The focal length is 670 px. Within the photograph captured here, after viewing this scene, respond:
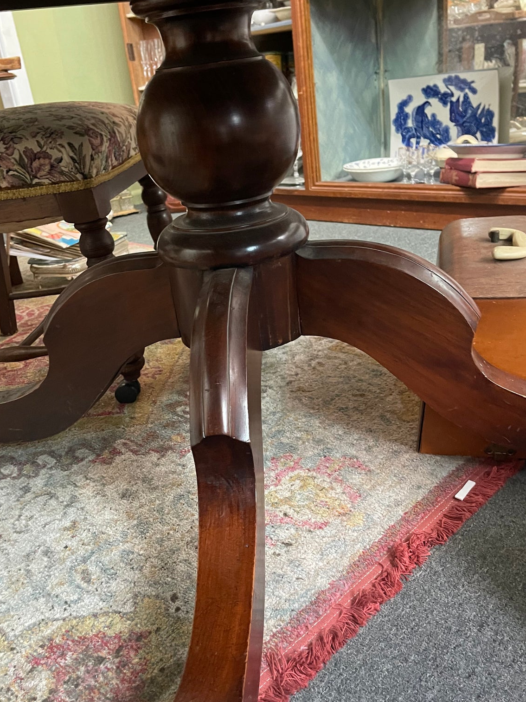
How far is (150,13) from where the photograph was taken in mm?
645

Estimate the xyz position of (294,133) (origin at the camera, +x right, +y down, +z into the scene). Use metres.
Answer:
(0.03, -0.22, 0.68)

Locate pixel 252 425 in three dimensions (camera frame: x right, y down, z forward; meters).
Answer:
(-0.01, 0.07, 0.62)

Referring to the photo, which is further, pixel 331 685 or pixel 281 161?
pixel 281 161

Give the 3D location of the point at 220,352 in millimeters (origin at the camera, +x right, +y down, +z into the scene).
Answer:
(-38, 1, 587)

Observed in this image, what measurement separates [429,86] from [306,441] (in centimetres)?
156

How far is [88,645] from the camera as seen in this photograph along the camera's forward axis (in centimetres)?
63

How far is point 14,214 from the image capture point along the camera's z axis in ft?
2.88

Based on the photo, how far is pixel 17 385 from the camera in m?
1.25

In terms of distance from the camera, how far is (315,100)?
83.5 inches

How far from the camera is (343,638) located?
60cm

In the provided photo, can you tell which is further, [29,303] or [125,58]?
[125,58]

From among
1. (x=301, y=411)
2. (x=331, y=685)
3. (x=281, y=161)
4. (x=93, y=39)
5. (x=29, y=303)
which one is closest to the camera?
(x=331, y=685)

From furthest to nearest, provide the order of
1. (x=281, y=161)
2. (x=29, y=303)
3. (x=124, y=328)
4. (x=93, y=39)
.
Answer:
(x=93, y=39)
(x=29, y=303)
(x=124, y=328)
(x=281, y=161)

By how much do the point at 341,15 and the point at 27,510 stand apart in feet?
6.09

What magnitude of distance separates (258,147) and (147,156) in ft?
0.37

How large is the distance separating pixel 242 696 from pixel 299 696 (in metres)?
0.12

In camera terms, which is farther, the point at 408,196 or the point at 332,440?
the point at 408,196

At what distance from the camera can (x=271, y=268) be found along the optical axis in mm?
704

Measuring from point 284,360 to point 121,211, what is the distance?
1723mm

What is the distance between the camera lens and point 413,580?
665 mm

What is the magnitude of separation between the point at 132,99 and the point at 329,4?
1.24 m

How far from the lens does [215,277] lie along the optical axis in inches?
26.3
